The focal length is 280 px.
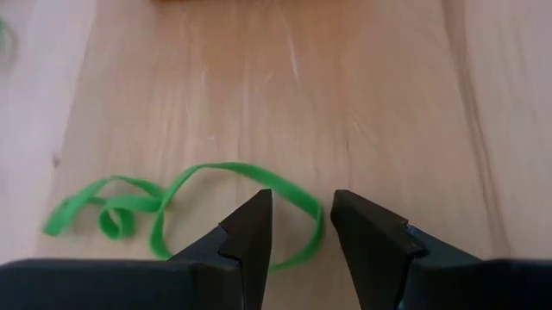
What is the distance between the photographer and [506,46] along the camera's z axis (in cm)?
11.1

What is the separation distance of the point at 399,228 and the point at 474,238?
0.046 meters

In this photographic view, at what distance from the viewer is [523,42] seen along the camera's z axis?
0.111 meters

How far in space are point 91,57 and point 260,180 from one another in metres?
0.118

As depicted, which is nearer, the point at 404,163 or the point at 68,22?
the point at 404,163

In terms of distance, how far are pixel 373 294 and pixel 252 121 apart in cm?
8.1

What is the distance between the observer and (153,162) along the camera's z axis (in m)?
0.127

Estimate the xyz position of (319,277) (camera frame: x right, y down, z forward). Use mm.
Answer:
(15, 44, 102)

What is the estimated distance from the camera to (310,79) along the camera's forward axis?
0.405 feet

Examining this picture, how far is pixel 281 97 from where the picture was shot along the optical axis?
4.87 inches

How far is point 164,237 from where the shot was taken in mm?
116

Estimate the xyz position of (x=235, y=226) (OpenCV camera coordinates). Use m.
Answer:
(-0.011, 0.018, 0.074)

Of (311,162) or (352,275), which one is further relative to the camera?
(311,162)

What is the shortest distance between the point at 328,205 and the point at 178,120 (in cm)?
7.8

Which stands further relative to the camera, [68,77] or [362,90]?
[68,77]

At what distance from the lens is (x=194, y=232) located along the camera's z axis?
4.51 inches

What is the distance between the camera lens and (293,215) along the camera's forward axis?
0.109 metres

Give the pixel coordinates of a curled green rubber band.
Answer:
(158, 236)
